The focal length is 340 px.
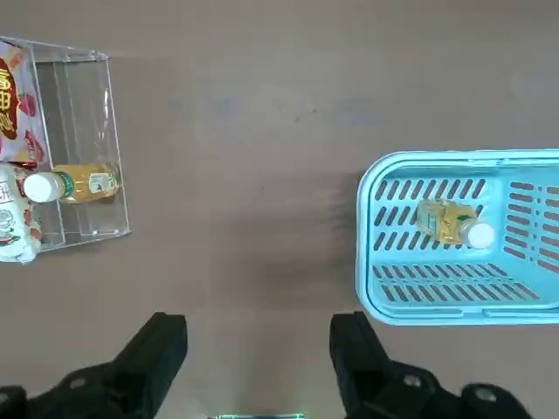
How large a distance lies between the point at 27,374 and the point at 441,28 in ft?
3.341

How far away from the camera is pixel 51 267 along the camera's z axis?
0.642 meters

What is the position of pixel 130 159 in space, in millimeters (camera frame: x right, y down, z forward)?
(-271, -96, 602)

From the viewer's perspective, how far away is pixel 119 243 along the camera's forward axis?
2.072ft

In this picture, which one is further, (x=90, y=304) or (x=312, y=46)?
(x=90, y=304)

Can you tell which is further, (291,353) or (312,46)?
(291,353)

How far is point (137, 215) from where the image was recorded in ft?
2.038

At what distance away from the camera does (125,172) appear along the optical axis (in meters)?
0.606

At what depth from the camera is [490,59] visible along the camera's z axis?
1.850 feet

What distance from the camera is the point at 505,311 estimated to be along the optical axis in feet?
1.518

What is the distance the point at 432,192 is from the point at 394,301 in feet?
0.758

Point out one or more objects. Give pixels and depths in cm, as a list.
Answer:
- juice bottle [454,223]: 49.4 cm

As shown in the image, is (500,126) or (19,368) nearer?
(500,126)

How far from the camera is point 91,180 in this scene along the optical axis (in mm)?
527

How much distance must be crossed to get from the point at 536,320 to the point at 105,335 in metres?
0.737

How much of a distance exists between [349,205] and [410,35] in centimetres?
30.2

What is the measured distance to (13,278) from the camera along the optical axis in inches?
25.47

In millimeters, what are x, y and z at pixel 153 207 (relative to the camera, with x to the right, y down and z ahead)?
(-236, -11, 618)
